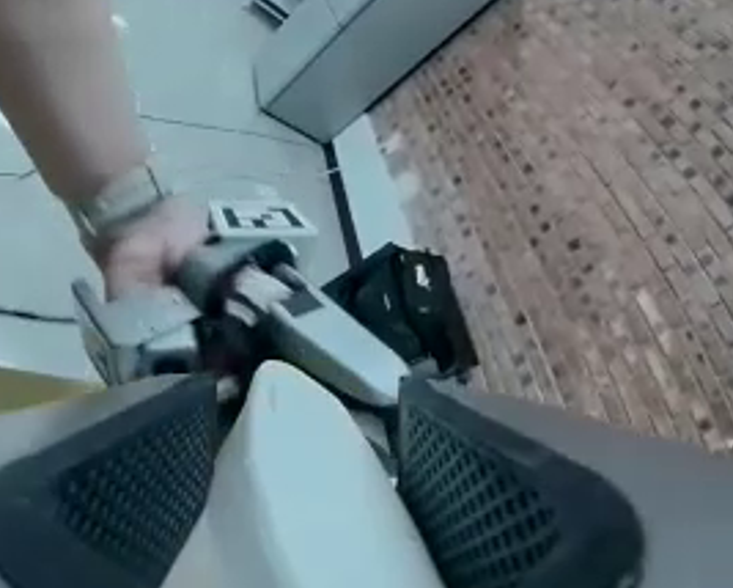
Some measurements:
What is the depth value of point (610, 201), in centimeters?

146 cm

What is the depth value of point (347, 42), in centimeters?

185 cm

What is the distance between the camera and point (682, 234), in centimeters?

128 cm

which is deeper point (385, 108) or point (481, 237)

Point (385, 108)

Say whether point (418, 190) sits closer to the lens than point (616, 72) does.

No

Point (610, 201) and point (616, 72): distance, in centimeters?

56 cm

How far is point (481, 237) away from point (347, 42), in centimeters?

118 cm

